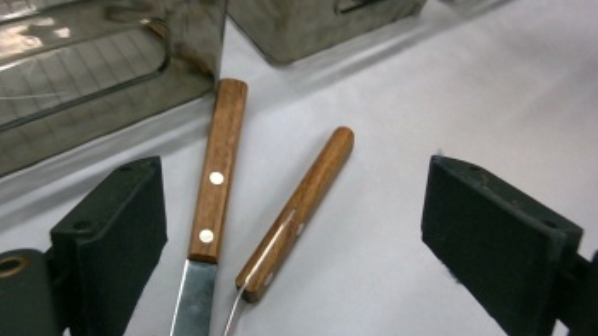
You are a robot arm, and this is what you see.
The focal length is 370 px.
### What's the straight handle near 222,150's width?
14 millimetres

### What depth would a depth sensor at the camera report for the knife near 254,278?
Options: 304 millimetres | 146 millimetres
146 millimetres

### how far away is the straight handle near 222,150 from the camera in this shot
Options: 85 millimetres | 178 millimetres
178 millimetres

